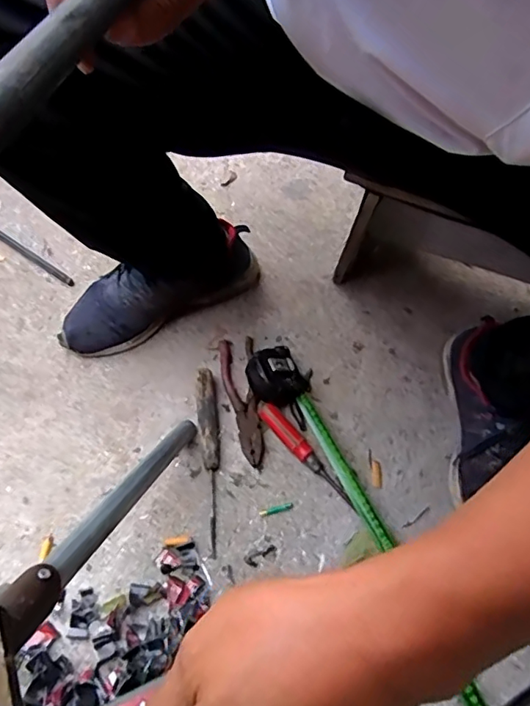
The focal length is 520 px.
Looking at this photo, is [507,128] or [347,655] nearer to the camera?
[347,655]

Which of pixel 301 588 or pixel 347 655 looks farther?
pixel 301 588

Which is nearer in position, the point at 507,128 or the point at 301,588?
the point at 301,588

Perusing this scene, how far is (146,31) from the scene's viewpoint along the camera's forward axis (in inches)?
10.79

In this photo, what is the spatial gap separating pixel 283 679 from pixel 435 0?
283 millimetres

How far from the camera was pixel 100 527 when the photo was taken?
0.439 metres

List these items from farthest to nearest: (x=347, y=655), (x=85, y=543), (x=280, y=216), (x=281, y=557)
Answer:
(x=280, y=216), (x=281, y=557), (x=85, y=543), (x=347, y=655)

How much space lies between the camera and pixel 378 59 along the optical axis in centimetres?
29.2

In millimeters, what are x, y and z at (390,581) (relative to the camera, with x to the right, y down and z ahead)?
(49, 89, 207)

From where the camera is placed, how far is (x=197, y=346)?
72.8 cm

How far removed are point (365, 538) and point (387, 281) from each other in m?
0.372

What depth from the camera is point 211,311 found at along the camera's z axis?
75.3 cm

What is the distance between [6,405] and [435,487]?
0.566 meters

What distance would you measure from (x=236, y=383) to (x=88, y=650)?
0.339 meters

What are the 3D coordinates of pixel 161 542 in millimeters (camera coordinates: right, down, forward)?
(-121, 222, 623)

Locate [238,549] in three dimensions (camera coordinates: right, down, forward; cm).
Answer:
(-3.1, 22.8, 61.6)

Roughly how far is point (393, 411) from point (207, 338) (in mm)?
272

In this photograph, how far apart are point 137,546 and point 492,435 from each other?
42.8cm

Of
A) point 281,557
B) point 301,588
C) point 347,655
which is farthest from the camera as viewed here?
point 281,557

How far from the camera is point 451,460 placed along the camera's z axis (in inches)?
25.90

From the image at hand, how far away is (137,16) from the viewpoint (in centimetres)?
26.7

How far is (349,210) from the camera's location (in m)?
0.838

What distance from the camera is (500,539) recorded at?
0.683ft
